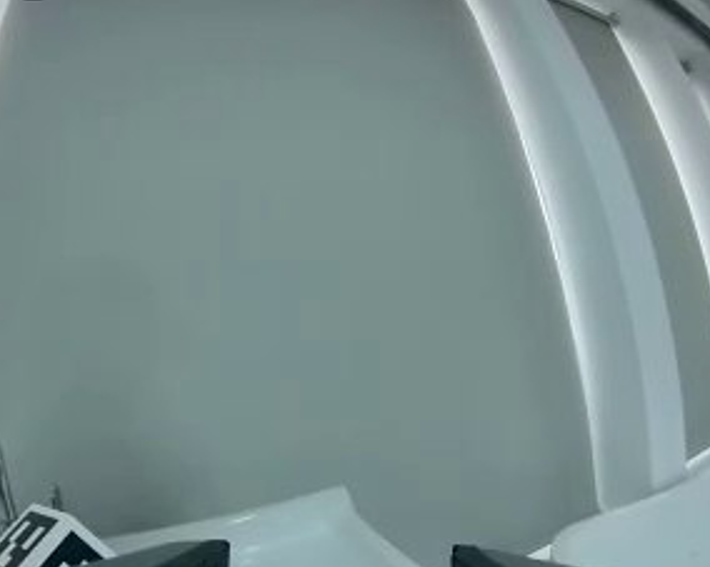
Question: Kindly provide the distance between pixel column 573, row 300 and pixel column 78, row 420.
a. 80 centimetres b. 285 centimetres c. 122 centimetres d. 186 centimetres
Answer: c

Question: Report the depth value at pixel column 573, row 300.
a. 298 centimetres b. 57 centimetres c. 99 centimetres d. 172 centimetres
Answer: c

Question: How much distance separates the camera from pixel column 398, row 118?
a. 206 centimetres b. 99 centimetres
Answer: b

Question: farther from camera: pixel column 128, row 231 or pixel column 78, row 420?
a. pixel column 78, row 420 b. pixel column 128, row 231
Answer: b

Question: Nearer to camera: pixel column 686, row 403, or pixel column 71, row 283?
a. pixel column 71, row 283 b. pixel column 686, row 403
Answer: a

